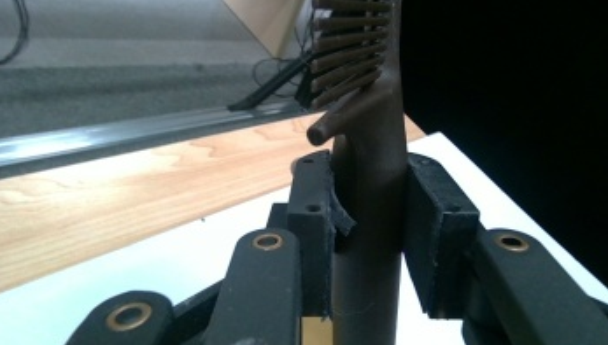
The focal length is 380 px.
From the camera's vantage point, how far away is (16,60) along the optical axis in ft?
4.249

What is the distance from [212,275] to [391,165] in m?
0.225

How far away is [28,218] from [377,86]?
29.7cm

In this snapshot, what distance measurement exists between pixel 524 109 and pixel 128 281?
1.136 metres

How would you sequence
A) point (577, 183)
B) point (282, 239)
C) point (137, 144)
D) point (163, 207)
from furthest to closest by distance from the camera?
point (137, 144), point (577, 183), point (163, 207), point (282, 239)

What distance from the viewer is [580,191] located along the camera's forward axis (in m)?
0.997

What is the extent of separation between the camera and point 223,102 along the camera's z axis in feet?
5.037

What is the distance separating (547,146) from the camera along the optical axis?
104.0cm

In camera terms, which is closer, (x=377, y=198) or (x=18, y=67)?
(x=377, y=198)

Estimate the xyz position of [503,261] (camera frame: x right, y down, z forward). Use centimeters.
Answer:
(3.5, 1.6, 6.5)

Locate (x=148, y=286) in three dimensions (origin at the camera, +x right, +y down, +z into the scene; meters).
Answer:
(-0.106, 0.077, 0.261)

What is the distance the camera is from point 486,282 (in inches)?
2.62

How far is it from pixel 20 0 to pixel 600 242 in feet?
6.494

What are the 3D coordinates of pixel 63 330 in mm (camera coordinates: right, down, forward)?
(-141, 93, 227)

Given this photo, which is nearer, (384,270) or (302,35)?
(384,270)

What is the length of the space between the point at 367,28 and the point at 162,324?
0.238ft

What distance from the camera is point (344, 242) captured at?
9.8cm

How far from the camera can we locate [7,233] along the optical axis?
27.2 centimetres

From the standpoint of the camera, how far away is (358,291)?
0.100 meters

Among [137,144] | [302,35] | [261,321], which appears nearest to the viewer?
[261,321]

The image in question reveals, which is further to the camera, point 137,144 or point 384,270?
point 137,144

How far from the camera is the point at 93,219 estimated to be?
0.988ft

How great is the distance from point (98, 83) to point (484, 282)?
60.15 inches
